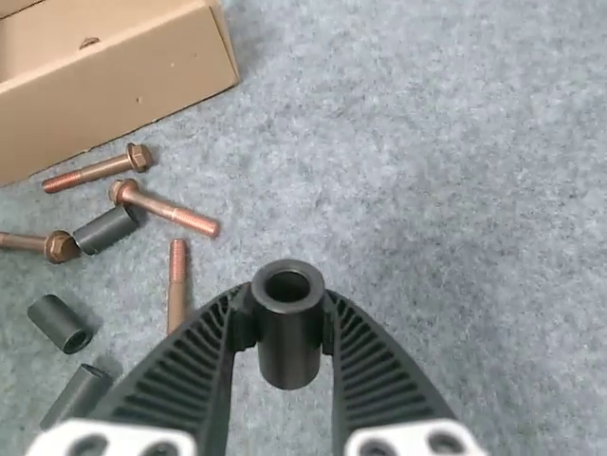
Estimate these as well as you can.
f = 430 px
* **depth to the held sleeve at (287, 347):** 119mm.
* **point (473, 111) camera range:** 279mm.
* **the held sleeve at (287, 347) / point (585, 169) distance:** 225mm.
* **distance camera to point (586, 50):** 289mm.
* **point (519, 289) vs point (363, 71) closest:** Point (519, 289).
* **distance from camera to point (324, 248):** 252mm.
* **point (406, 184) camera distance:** 263mm.
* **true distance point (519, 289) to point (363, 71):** 177mm.
